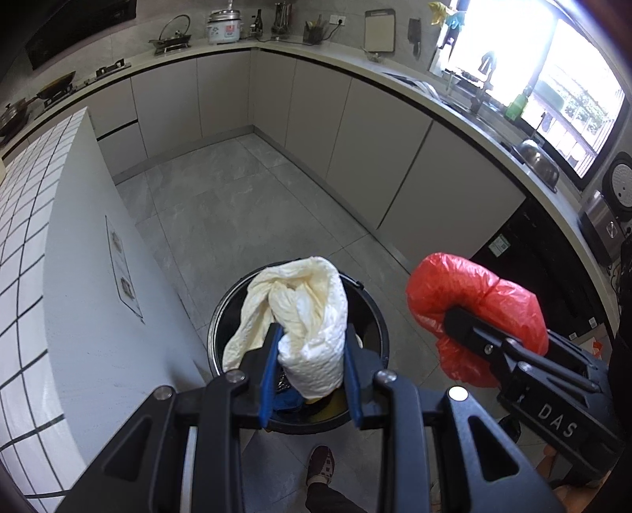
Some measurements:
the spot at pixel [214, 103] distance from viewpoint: 1.31m.
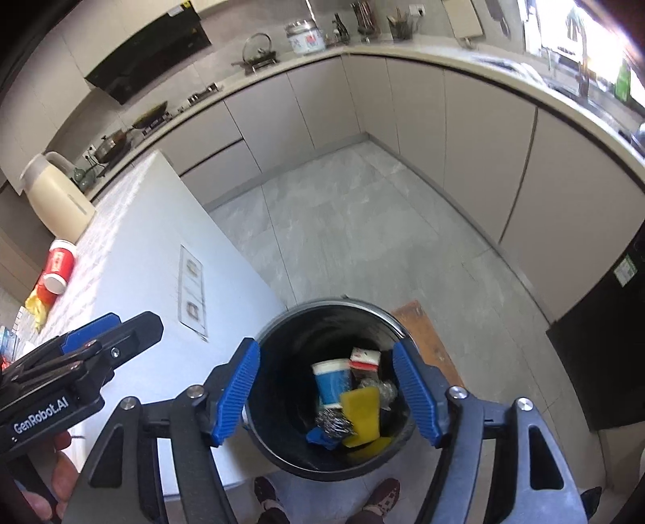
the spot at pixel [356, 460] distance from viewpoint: 0.24m.
